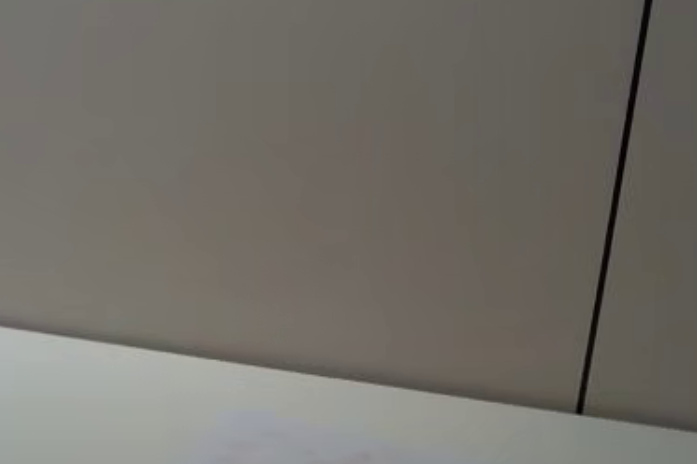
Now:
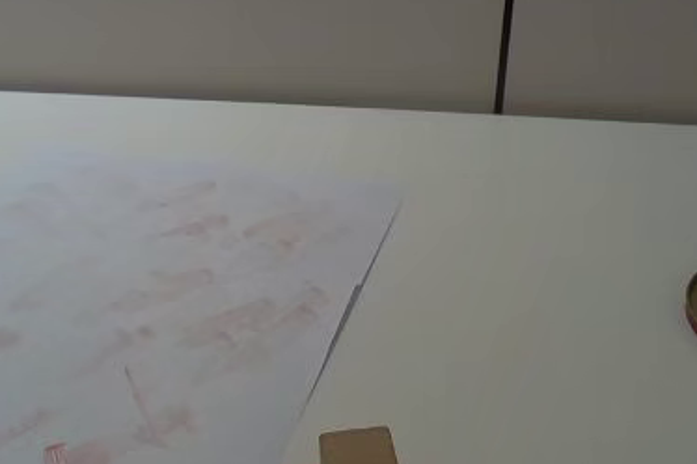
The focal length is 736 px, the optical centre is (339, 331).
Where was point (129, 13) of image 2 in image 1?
[295, 311]
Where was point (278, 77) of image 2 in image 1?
[404, 368]
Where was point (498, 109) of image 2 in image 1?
[576, 409]
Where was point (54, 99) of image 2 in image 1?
[230, 368]
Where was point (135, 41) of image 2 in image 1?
[295, 330]
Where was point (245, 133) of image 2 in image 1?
[384, 413]
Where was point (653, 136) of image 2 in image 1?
out of view
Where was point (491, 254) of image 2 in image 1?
out of view
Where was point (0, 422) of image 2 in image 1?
out of view
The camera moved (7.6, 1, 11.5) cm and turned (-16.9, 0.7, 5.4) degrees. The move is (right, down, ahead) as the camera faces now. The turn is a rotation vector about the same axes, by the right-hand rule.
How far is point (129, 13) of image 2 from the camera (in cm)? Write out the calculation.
In image 1: (295, 311)
Lens distortion: small
Without the rotation = (295, 311) rotated by (16.9, -0.7, -5.4) degrees = (271, 91)
Shift in x = 271 − 129 = 142 px
Pixels from centre = 271 − 339 = -68 px
Depth = (focal length × move right − pixels from centre × move ahead) / shift = (736 × 7.6 − (-68) × 11.5) / 142 = (5593.6 − (-782)) / 142 = 6375.6 / 142 = 44.9 cm
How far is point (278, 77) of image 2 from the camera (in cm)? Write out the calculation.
In image 1: (404, 368)
Lens distortion: small
Without the rotation = (404, 368) rotated by (16.9, -0.7, -5.4) degrees = (390, 141)
Shift in x = 390 − 278 = 112 px
Pixels from centre = 390 − 339 = 51 px
Depth = (focal length × move right − pixels from centre × move ahead) / shift = (736 × 7.6 − 51 × 11.5) / 112 = (5593.6 − 586.5) / 112 = 5007.1 / 112 = 44.7 cm
